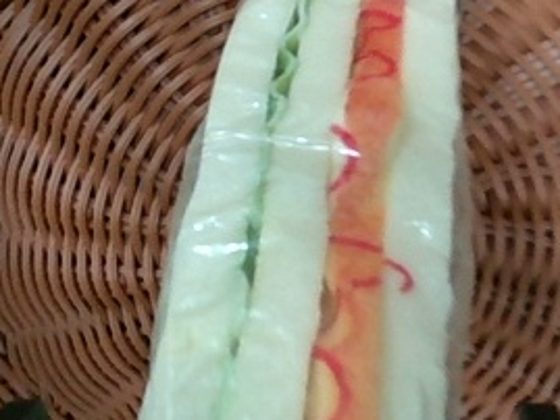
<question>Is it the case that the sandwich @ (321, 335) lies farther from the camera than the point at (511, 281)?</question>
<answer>no</answer>
